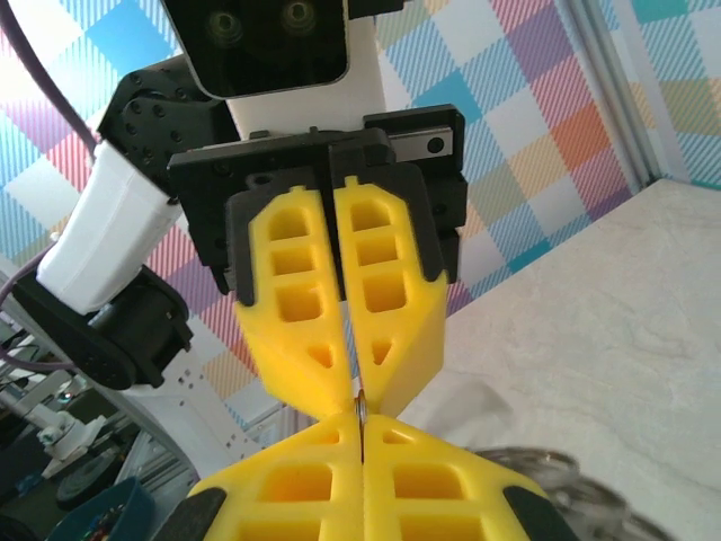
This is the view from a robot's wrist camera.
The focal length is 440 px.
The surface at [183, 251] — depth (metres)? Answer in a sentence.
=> From the look of it, the surface at [183, 251] is 0.753 m from the camera.
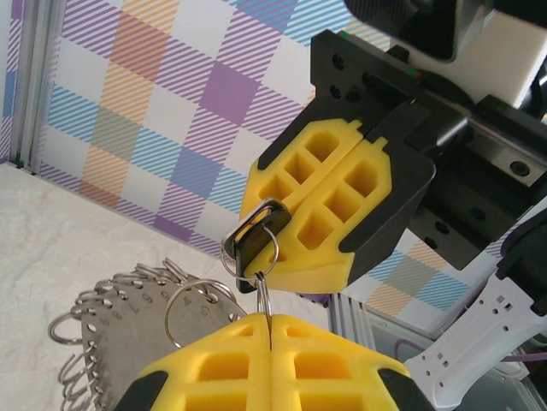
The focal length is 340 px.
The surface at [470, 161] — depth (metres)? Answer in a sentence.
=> From the look of it, the surface at [470, 161] is 0.122 m from the camera.
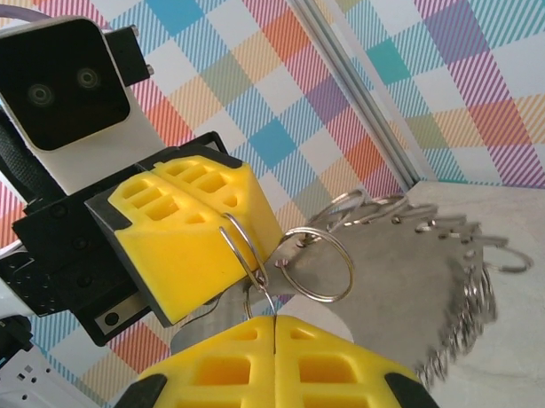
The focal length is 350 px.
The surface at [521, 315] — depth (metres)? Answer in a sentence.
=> From the look of it, the surface at [521, 315] is 0.440 m from the camera.
